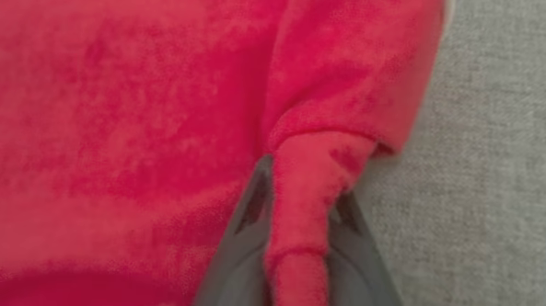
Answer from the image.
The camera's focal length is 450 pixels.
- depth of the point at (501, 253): 3.5 in
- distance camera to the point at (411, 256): 3.6 in
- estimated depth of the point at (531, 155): 3.8 in
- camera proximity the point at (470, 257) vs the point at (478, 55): the point at (470, 257)
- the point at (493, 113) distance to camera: 4.2 in
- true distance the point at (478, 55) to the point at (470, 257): 2.2 in
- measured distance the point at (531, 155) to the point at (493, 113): 0.6 in
